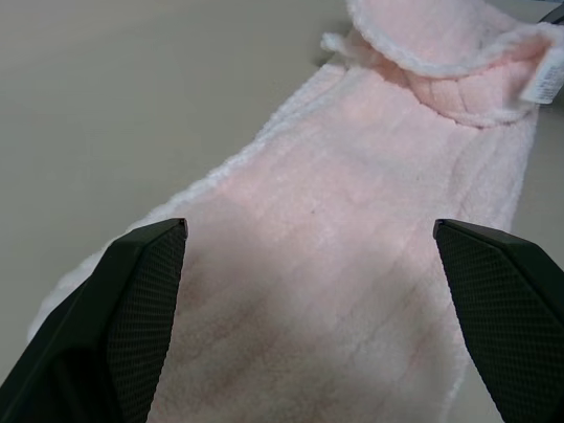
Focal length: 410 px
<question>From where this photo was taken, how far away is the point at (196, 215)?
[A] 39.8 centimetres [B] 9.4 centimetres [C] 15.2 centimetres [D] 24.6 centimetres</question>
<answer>C</answer>
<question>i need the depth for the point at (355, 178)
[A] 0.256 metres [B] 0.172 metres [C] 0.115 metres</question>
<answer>B</answer>
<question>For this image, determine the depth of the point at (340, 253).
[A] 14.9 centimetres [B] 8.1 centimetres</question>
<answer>A</answer>
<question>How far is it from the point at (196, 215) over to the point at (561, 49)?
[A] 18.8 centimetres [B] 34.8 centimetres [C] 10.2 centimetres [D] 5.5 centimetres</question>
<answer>A</answer>
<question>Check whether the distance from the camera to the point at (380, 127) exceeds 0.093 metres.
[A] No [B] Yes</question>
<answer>B</answer>
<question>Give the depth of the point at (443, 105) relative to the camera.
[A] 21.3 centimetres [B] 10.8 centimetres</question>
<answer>A</answer>
